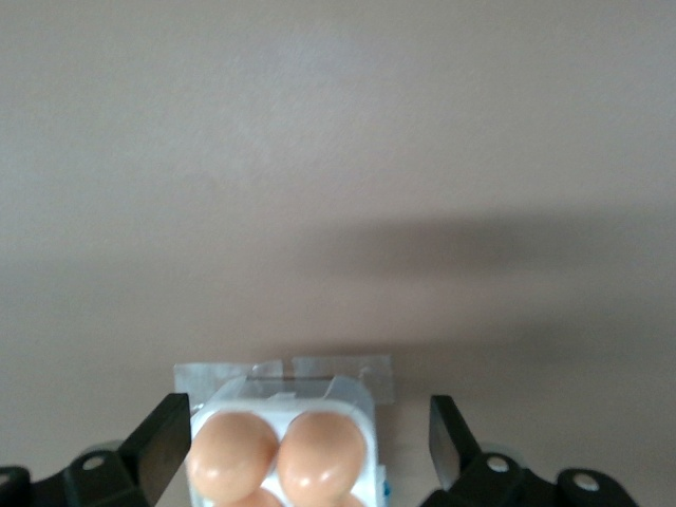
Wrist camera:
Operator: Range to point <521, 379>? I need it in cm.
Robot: 22.7
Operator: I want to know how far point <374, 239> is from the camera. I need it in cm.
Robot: 22.1
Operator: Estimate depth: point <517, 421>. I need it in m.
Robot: 0.231
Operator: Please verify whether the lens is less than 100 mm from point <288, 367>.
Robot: No
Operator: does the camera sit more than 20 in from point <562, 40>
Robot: No
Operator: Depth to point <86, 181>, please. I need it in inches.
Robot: 9.1
